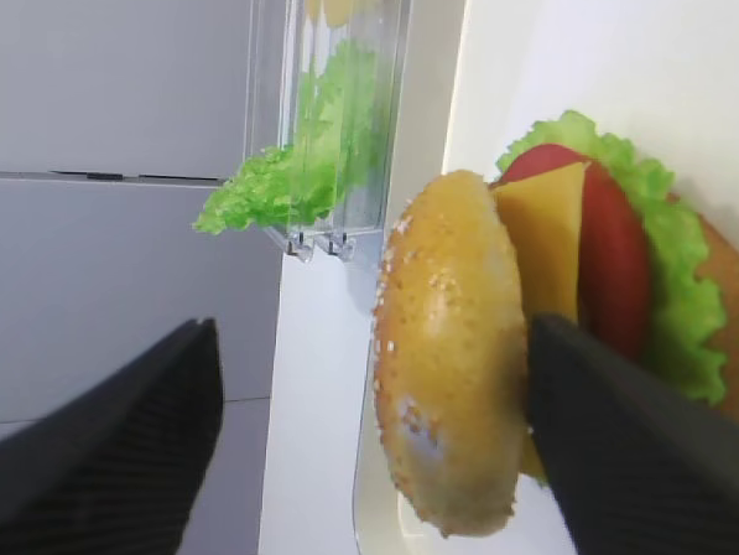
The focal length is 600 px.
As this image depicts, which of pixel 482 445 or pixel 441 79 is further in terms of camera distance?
pixel 441 79

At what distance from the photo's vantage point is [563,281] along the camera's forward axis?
0.158 m

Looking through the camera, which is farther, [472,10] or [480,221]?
[472,10]

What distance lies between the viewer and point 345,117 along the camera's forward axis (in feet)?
0.996

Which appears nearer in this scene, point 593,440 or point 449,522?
point 593,440

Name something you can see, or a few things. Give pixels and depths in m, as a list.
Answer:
- yellow cheese [548,239]: 0.163 m

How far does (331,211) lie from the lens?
31.4cm

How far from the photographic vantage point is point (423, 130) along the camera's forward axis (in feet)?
0.977

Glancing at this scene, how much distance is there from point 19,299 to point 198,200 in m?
0.275

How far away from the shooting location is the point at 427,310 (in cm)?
12.1

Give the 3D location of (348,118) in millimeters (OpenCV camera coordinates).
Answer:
(-11, -81, 304)

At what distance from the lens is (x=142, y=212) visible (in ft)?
2.796

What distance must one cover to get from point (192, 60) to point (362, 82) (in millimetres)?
576

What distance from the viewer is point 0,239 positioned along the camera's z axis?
0.801 m

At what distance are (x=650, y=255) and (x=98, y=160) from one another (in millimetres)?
795

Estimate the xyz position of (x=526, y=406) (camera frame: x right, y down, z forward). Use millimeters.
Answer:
(31, 25, 122)

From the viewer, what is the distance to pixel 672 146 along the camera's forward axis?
17.7 cm

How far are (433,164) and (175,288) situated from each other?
69.1cm
